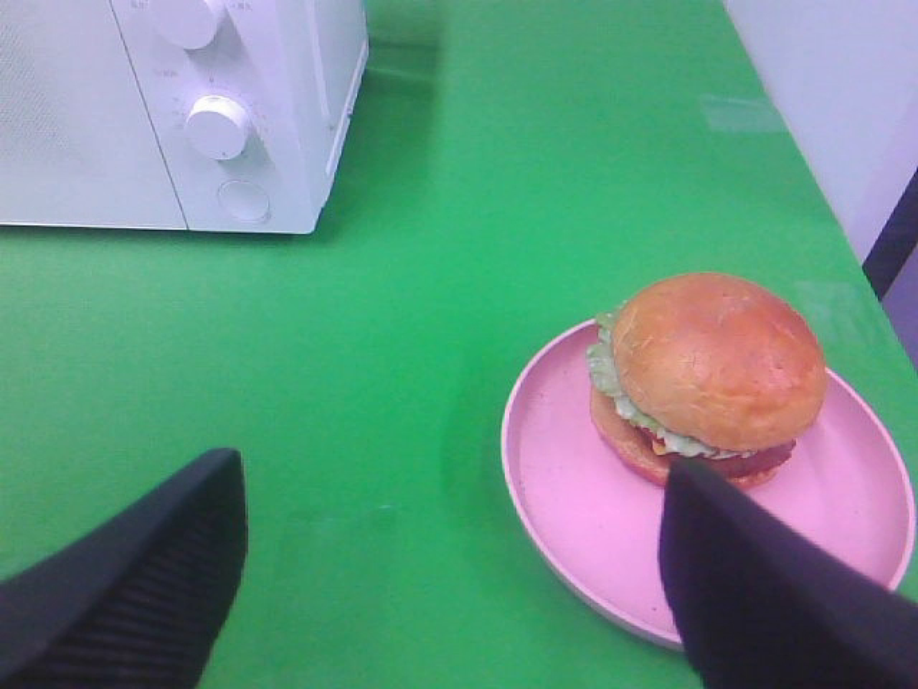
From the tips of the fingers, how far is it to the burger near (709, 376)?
0.248 m.
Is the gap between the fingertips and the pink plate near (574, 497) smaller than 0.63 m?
Yes.
